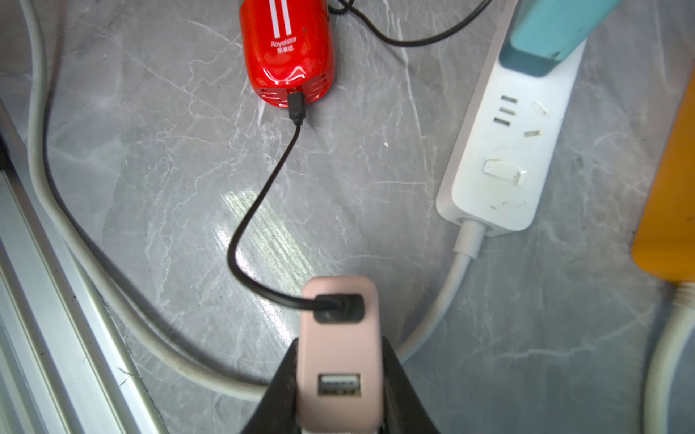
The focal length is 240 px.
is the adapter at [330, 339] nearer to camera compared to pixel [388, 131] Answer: yes
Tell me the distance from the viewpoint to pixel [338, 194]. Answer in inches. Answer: ~6.0 inches
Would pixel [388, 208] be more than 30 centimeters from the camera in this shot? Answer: no
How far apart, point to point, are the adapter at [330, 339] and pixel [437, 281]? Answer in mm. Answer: ~88 millimeters
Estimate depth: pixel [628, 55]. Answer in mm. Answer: ~151 millimeters
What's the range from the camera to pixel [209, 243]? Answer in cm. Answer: ~15.7 centimeters
